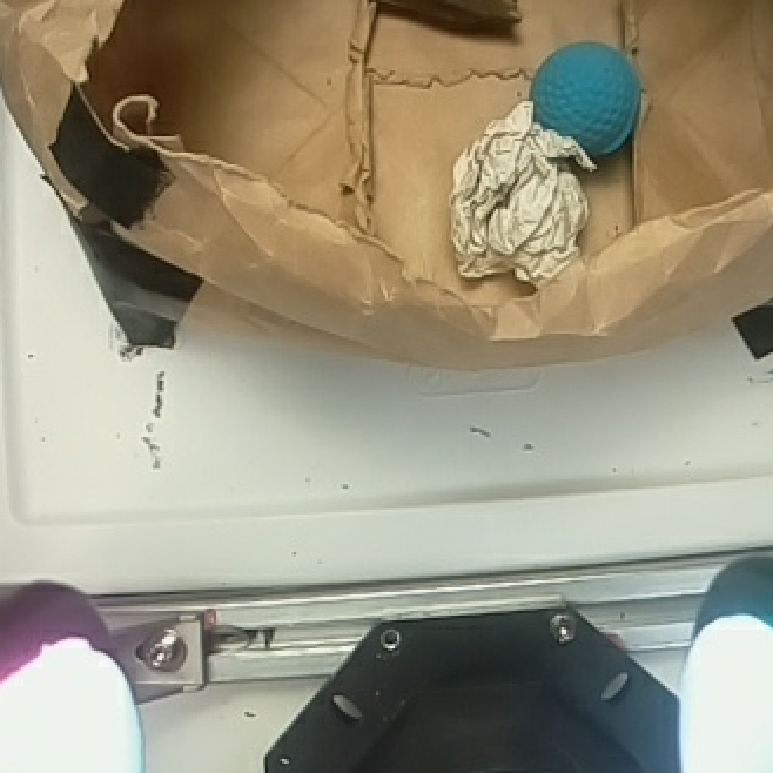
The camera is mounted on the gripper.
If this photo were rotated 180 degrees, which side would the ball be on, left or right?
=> left
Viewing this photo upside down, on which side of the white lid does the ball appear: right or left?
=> left
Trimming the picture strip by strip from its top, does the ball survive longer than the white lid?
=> no
